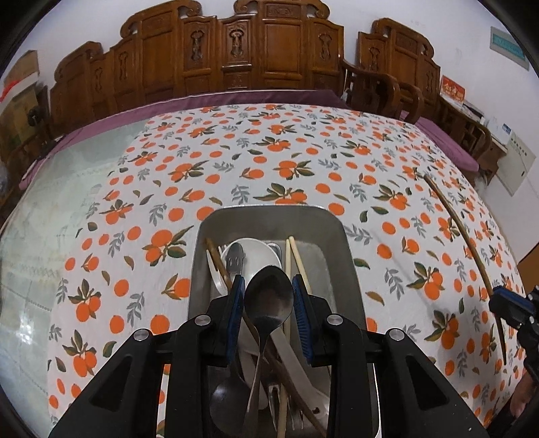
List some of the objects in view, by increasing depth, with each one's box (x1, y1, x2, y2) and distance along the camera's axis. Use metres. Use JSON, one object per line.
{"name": "orange print tablecloth", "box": [48, 104, 523, 422], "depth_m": 0.194}
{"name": "metal tray", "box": [188, 205, 379, 438], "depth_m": 0.206}
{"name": "carved wooden armchair", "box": [341, 59, 423, 123], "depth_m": 0.680}

